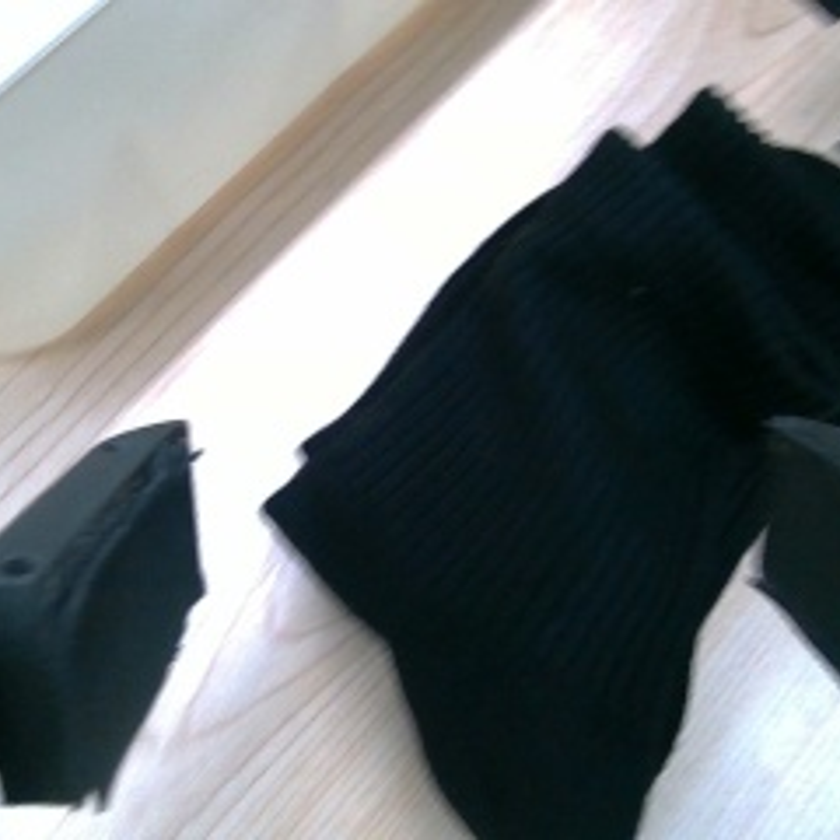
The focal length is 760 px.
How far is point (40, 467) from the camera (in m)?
0.17
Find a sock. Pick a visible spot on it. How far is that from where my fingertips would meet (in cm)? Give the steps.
Where the fingertips would meet: at (464, 470), depth ≈ 11.4 cm
Sock: at (519, 509), depth ≈ 15.5 cm
Ahead = object depth - fingertip depth = 15.5 - 11.4 = 4.1 cm
Right of the fingertips ≈ 1.5 cm
Down from the fingertips ≈ 1.1 cm
Straight-line distance = sqrt(ahead^2 + right^2 + down^2) = sqrt(4.1^2 + 1.5^2 + 1.1^2) = 4.5 cm
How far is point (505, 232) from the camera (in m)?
0.18
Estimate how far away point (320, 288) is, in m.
0.18
